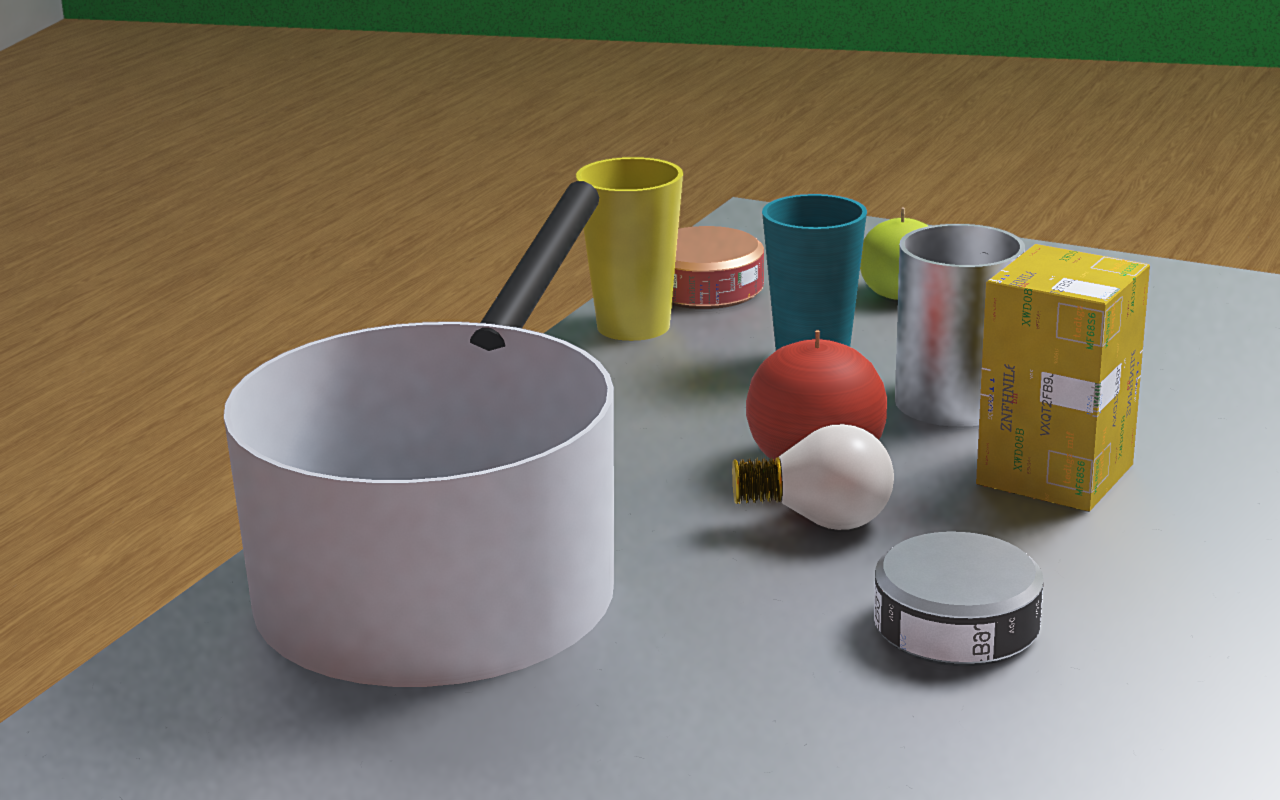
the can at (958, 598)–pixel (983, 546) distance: 0.06 m.
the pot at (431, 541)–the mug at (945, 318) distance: 0.41 m.
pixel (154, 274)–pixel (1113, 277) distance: 2.56 m.
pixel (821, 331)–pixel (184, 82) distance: 3.47 m.
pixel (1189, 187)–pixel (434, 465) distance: 2.84 m.
